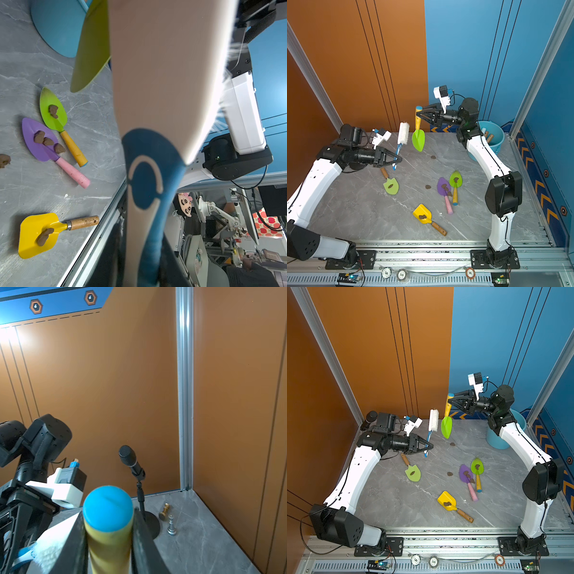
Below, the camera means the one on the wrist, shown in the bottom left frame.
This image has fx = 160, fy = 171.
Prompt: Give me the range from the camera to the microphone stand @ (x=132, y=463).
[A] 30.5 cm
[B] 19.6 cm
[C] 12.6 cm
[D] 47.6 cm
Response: [D]

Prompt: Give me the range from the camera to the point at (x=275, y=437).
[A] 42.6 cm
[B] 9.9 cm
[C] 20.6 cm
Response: [A]

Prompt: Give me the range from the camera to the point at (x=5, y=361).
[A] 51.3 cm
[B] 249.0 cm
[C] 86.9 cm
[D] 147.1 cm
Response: [A]

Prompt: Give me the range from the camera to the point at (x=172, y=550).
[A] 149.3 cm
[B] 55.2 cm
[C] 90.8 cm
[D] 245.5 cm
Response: [B]

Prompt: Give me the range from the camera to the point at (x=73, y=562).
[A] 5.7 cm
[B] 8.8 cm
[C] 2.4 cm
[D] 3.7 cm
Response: [A]

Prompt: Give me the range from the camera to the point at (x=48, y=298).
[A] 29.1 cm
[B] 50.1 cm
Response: [B]

